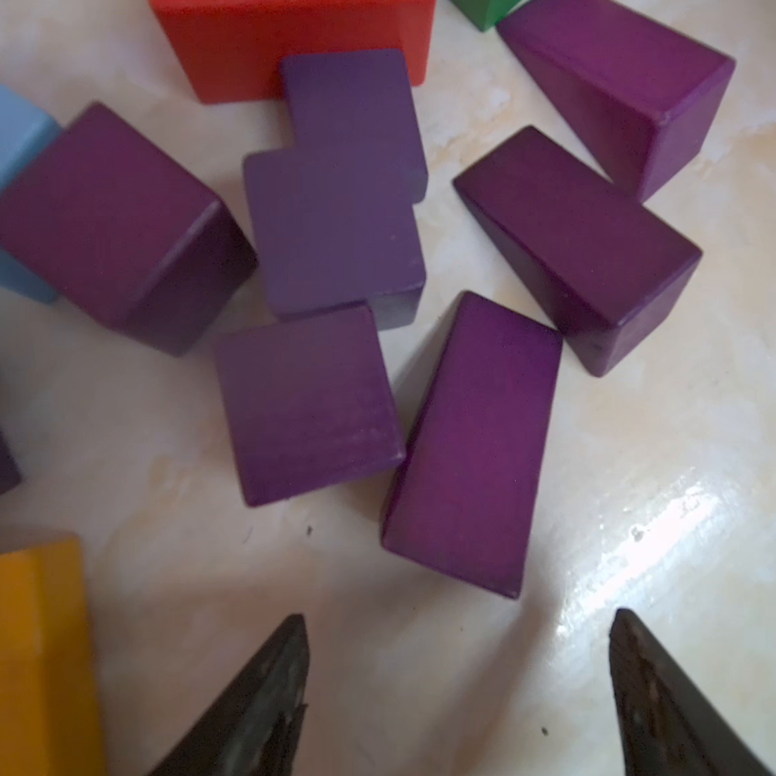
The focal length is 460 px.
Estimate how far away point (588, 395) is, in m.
0.122
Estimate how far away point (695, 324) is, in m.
0.130
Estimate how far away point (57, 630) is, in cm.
8.6
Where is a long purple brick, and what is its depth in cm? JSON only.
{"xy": [459, 509], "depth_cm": 9.2}
